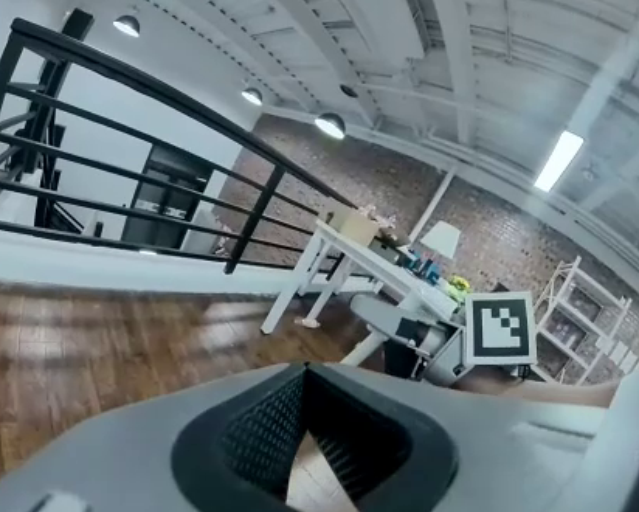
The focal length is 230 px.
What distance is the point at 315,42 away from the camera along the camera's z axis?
2503 millimetres

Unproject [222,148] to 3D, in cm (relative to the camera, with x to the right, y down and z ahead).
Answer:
(-270.9, -306.8, 592.1)

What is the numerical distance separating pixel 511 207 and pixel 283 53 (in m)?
4.868

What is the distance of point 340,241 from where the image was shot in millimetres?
1172

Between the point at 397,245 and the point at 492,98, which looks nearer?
the point at 397,245

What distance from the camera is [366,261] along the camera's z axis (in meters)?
1.097

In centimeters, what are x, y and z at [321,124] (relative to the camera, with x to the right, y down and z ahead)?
(6.1, -208.6, 343.3)

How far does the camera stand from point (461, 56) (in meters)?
1.611

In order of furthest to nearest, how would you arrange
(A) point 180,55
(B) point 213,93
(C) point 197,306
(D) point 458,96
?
(B) point 213,93
(A) point 180,55
(D) point 458,96
(C) point 197,306

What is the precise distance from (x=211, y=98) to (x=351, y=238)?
6043mm

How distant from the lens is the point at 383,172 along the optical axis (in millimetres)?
4299

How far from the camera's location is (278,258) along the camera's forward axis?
5.188 m

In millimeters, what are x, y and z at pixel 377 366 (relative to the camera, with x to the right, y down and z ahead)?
(478, 896, 1786)

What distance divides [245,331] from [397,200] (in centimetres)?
365.1

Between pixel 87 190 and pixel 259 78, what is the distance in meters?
5.129

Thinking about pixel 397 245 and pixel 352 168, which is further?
pixel 352 168

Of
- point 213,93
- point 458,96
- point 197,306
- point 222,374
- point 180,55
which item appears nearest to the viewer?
point 222,374

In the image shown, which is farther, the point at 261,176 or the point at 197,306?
the point at 261,176

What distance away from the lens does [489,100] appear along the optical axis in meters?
2.255

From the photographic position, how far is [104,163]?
72.1 cm

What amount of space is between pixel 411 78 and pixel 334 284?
2.778 metres

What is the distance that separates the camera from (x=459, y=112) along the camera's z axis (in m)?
2.475

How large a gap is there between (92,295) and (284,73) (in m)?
5.484
